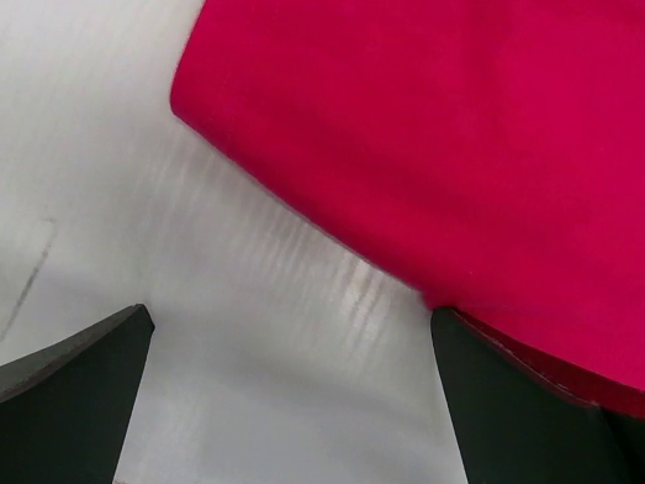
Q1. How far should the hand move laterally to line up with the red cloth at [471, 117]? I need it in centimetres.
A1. right: 5.5 centimetres

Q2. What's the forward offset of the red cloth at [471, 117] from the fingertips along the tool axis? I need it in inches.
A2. 1.7 inches

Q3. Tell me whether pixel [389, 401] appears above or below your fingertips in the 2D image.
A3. below

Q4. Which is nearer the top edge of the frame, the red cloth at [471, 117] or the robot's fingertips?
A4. the red cloth at [471, 117]

